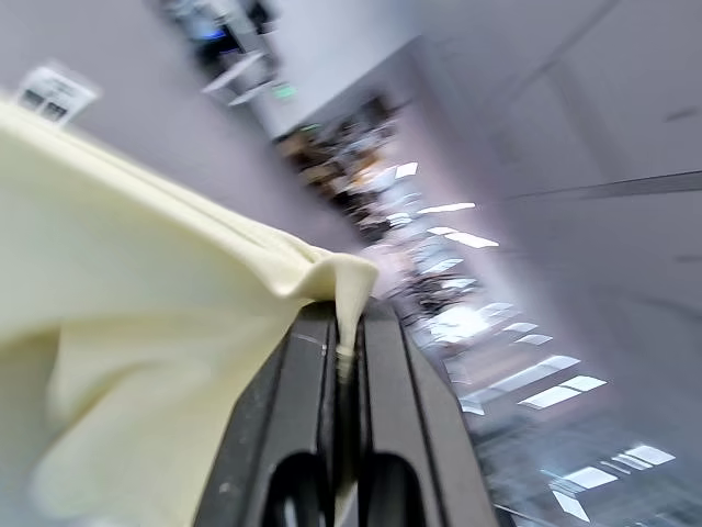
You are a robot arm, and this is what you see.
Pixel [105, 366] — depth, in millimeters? 151 millimeters
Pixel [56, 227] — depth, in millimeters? 137 millimeters
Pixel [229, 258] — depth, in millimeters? 91 millimeters
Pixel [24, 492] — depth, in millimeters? 181 millimeters
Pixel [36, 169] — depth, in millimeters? 129 millimeters
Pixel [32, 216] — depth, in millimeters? 137 millimeters
